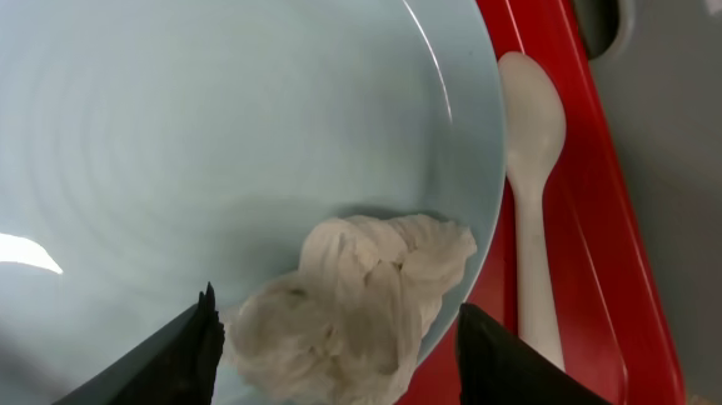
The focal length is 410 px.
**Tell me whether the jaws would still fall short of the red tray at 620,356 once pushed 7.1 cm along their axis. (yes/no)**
no

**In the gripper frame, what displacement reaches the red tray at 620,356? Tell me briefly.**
Go 12.5 cm right, 7.5 cm down and 5.4 cm forward.

